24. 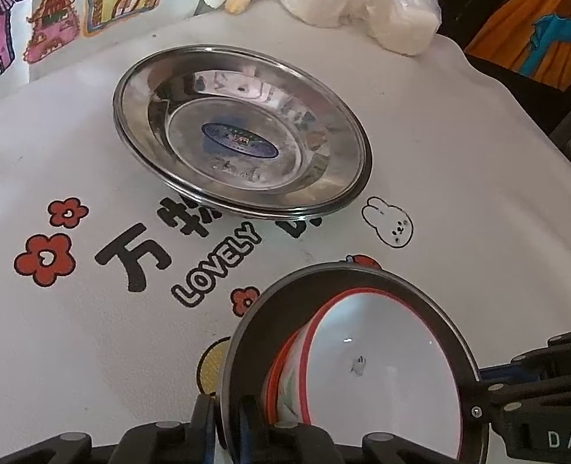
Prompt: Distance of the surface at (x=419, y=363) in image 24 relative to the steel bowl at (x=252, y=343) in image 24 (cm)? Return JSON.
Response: {"estimate_cm": 7.6}

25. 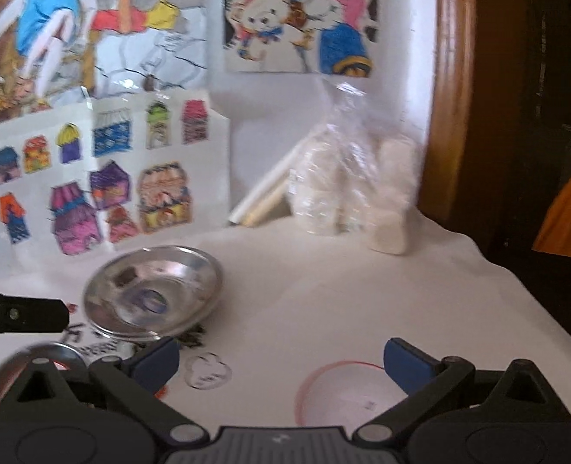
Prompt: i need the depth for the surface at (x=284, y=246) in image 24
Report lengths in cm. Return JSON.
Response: {"estimate_cm": 25.7}

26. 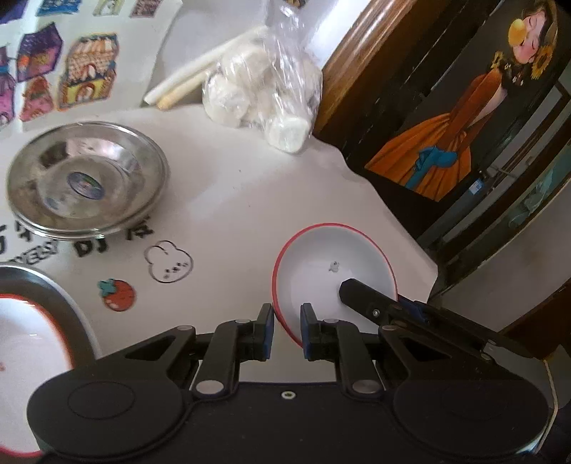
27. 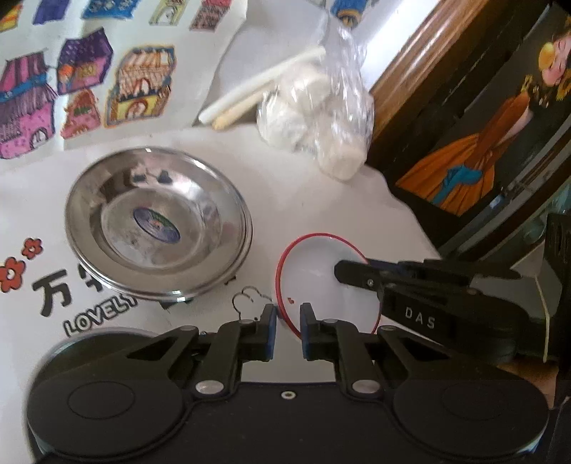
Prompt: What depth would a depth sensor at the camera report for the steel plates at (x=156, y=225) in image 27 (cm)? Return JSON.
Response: {"estimate_cm": 21.9}

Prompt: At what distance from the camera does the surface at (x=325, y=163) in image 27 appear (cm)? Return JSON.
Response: {"estimate_cm": 42.9}

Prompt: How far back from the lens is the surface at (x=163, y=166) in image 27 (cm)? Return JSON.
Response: {"estimate_cm": 24.0}

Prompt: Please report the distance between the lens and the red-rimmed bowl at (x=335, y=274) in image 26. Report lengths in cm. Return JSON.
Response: {"estimate_cm": 19.0}

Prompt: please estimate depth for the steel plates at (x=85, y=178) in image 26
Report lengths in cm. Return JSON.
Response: {"estimate_cm": 19.9}

